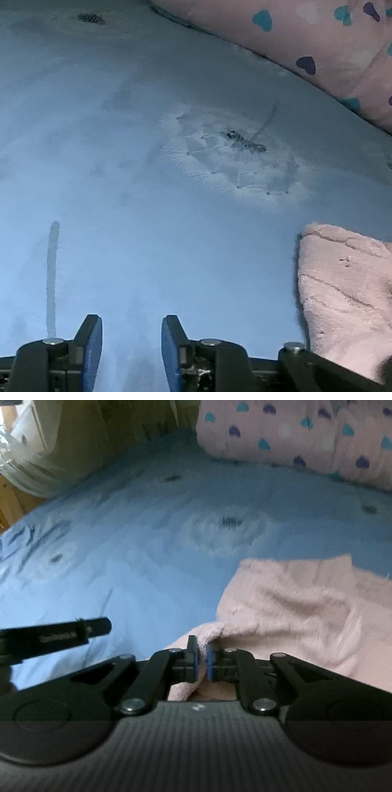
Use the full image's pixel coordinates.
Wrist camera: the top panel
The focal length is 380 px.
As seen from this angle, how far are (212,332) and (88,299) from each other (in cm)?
7.8

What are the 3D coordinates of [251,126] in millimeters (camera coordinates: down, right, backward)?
(-85, 70, -462)

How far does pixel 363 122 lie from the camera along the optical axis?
2.325 ft

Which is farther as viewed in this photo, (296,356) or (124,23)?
(124,23)

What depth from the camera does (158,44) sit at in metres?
0.597

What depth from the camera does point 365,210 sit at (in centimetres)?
42.2

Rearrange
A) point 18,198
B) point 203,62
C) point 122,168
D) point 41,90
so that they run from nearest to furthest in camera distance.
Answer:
point 18,198, point 122,168, point 41,90, point 203,62

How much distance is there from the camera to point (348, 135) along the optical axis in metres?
0.610

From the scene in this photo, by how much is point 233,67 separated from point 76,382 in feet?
2.022

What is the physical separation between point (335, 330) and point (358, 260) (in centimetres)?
5.8

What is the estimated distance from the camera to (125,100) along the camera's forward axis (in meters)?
0.400

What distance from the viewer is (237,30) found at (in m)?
0.712

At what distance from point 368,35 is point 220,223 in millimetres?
570

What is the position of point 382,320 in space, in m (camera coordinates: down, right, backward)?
(0.082, 0.135, -0.236)

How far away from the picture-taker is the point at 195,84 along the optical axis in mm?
506

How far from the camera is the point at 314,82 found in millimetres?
719

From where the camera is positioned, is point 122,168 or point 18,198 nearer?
point 18,198
